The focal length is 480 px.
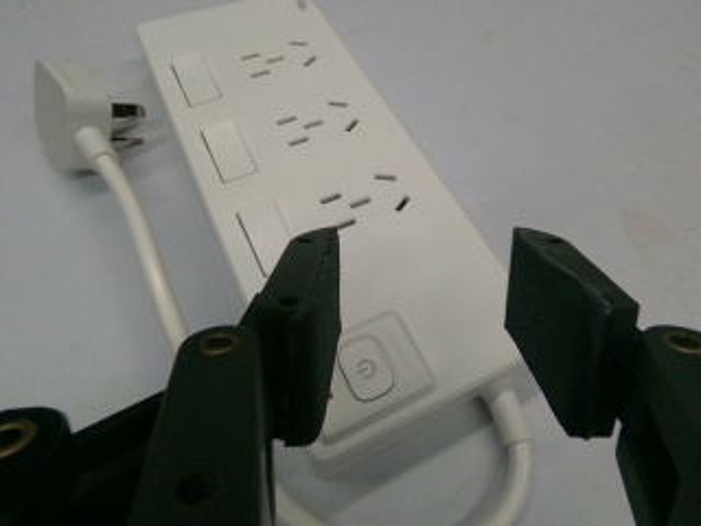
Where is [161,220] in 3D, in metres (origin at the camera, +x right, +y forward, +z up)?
(-0.077, 0.203, 0.018)

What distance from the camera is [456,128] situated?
0.228m

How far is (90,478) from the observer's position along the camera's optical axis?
0.219 feet

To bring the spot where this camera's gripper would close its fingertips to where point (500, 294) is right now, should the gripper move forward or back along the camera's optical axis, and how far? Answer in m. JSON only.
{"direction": "forward", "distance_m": 0.045}

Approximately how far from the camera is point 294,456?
0.157m

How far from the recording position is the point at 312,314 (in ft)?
0.262

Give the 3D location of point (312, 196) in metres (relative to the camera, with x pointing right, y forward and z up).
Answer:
(-0.014, 0.178, 0.025)

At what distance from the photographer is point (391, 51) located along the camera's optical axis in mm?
254

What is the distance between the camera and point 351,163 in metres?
0.185

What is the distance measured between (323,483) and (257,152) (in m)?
0.122

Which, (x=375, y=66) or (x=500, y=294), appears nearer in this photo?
(x=500, y=294)

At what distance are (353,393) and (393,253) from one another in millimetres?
51

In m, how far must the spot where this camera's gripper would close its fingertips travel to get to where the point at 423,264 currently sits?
0.051

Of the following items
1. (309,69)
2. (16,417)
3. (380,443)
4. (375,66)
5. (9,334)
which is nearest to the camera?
(16,417)

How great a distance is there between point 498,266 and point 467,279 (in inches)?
0.49

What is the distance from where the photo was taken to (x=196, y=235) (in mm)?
200

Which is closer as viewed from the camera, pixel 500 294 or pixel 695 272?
pixel 500 294

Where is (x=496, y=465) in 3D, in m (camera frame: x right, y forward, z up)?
(0.049, 0.154, -0.068)

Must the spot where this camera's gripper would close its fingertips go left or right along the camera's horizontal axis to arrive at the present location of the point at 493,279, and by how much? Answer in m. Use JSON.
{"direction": "right", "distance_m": 0.029}

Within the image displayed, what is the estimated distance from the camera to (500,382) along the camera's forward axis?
150mm

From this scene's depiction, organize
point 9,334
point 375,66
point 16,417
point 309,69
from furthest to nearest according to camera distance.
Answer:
1. point 375,66
2. point 309,69
3. point 9,334
4. point 16,417

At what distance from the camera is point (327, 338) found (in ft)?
0.296

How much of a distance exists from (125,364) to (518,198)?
170 mm

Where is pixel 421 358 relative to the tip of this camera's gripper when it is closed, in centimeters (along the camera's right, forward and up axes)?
(0.2, 3.3, -2.2)

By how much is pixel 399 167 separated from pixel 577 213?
3.35 inches

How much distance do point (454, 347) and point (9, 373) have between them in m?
0.151

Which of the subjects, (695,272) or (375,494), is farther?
(695,272)
